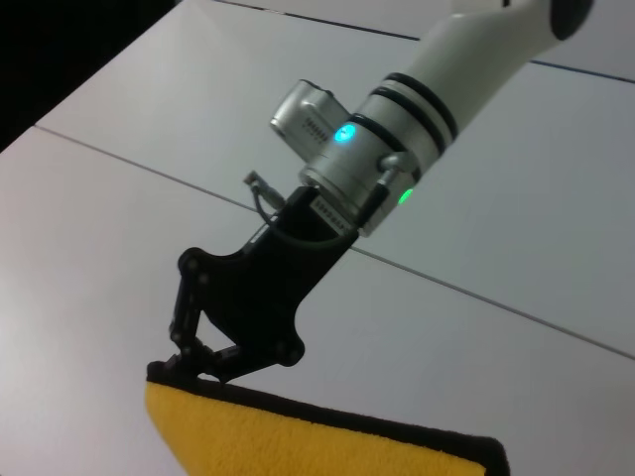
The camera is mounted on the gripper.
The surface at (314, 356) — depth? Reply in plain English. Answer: Roughly 0.565 m.
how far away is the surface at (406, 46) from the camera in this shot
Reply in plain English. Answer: 0.815 m.
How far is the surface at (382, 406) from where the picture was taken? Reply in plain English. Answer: 0.527 m from the camera.
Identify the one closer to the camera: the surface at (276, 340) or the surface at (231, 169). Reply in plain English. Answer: The surface at (276, 340), I think.
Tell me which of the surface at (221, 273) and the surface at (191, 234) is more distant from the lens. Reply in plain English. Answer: The surface at (191, 234) is further.
